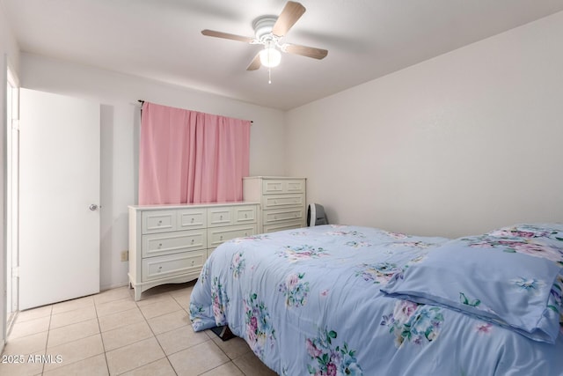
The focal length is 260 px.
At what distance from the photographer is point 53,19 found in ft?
6.57

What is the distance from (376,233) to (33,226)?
3.17 m

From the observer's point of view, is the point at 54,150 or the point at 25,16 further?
the point at 54,150

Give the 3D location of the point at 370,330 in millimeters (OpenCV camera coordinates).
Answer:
(344, 549, 1002)

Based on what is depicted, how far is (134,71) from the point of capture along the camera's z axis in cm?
290

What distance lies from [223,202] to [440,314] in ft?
9.78

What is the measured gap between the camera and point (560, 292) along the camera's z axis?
774 mm

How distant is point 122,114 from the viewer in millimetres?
2980

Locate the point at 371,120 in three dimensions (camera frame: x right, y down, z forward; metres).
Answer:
(1.09, -0.82, 3.13)

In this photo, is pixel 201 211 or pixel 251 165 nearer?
pixel 201 211

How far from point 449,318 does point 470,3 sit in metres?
2.11

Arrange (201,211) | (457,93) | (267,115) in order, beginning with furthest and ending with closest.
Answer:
(267,115), (201,211), (457,93)

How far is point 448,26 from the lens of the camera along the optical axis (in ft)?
6.82

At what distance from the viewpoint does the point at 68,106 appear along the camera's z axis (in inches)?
102

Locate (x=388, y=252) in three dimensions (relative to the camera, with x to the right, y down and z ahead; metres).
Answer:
(0.69, 0.42, 1.69)

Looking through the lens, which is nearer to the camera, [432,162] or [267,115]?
[432,162]

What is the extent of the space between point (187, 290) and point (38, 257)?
4.63 ft

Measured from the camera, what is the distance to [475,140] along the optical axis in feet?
7.62

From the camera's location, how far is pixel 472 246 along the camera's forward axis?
3.42ft

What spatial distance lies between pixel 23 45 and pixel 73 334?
255 centimetres

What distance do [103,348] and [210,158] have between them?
7.47 ft

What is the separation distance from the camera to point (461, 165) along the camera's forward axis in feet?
7.91

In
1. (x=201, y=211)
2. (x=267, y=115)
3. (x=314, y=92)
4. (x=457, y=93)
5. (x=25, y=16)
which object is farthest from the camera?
(x=267, y=115)
